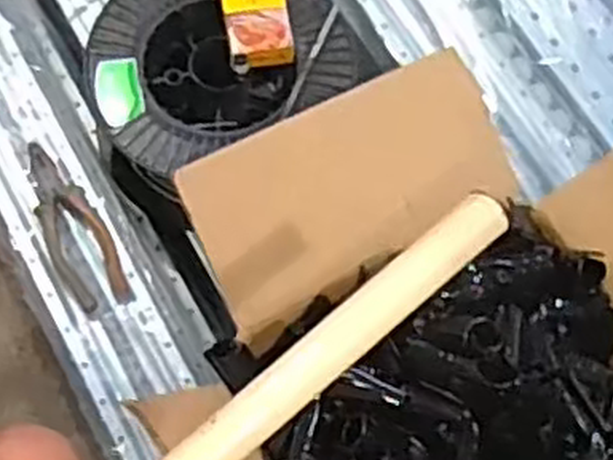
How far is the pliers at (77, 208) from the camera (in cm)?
84.0
